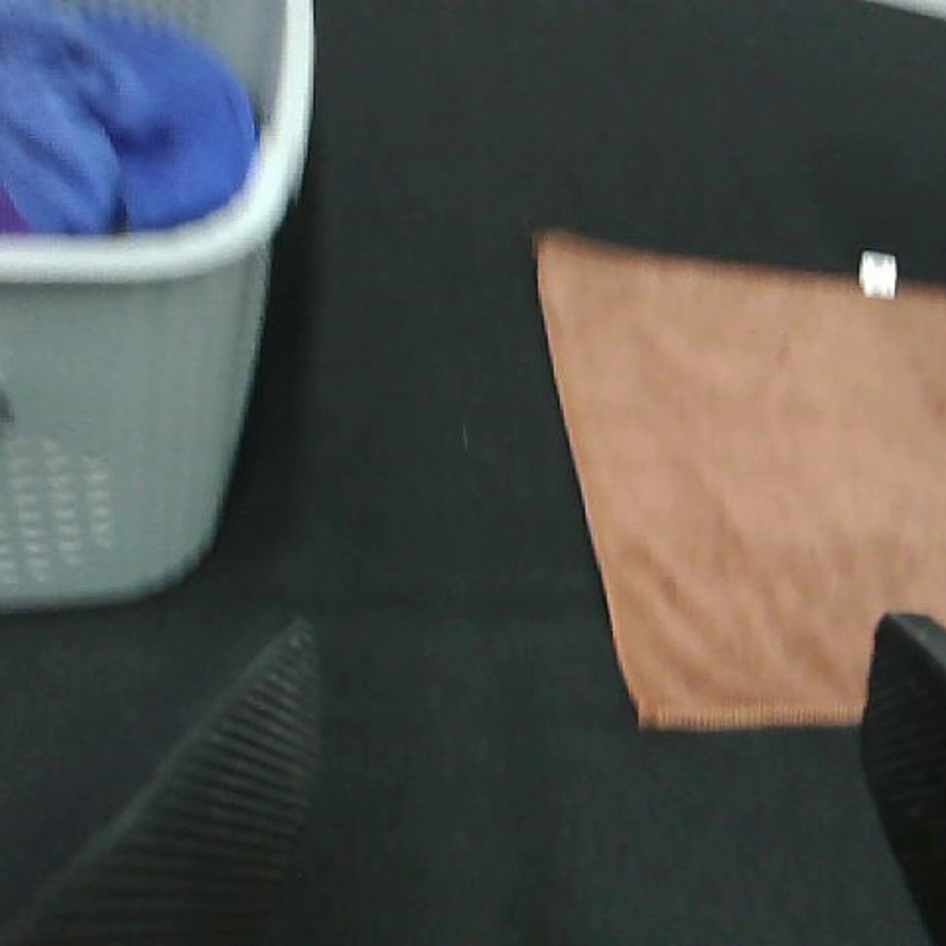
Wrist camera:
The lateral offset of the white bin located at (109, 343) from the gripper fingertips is 0.128 m to the left.
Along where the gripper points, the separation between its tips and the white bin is 0.154 m.
